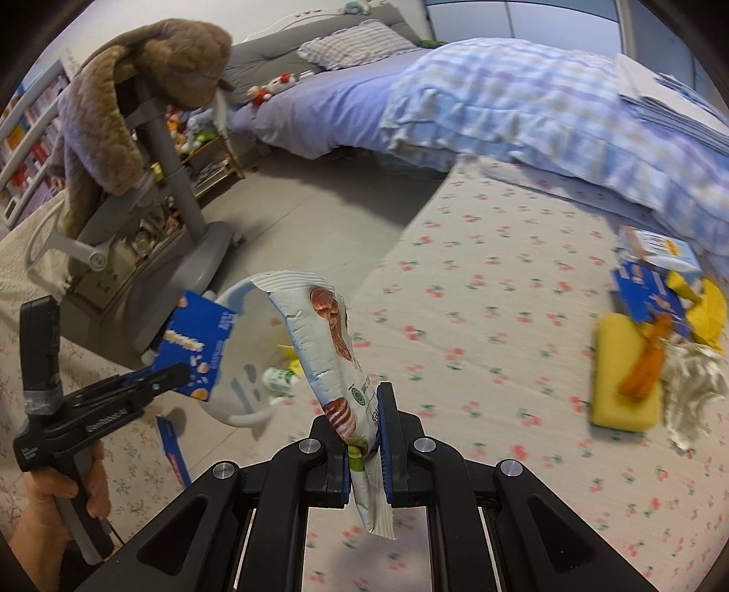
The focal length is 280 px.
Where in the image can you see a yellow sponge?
[624, 378]

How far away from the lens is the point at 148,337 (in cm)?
73.9

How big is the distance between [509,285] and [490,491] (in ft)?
0.694

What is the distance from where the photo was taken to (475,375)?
0.200 metres

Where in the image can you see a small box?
(661, 248)

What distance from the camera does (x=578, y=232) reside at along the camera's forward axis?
0.239m

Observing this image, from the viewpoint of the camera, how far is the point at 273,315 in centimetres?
39.2

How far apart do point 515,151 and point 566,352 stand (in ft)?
0.906

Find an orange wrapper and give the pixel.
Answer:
[647, 360]

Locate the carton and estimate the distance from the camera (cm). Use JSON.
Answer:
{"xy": [196, 346], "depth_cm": 21.9}

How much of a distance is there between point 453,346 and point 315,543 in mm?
189

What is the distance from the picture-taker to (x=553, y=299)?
0.693 feet

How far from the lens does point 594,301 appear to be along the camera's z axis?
7.75 inches

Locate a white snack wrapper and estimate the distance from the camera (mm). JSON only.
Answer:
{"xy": [328, 337], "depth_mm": 82}

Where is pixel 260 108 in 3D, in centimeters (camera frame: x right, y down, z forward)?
(-47.9, -95.9, 93.0)

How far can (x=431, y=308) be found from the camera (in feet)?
0.788

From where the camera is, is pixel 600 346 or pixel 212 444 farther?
pixel 212 444

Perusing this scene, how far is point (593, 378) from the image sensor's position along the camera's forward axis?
0.166 meters

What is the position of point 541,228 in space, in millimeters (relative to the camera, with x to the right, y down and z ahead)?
(193, -102, 254)

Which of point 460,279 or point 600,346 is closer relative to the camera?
point 600,346

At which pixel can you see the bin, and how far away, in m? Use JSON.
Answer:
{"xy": [246, 392], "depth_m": 0.378}

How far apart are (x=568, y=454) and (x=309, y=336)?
19.8cm
